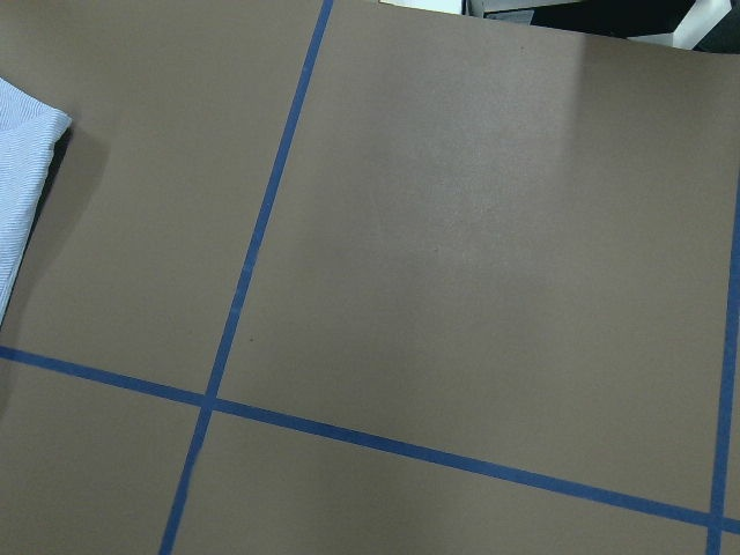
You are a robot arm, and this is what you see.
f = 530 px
- How far away from the viewer does the point at [343, 431] sit in centimeters? Answer in JSON.
- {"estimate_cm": 42.6}
- Can you tell how far the point at [401, 295] is from the camera in centimeters? Answer in JSON.
- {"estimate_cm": 45.0}
- If you measured from the camera, would the point at [655, 448] or the point at [515, 29] be closer? Answer in JSON.
- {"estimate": "point at [655, 448]"}
- Estimate the distance from the camera to the point at [93, 207]. In centimeters, please. Answer in JSON.
- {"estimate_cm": 48.6}
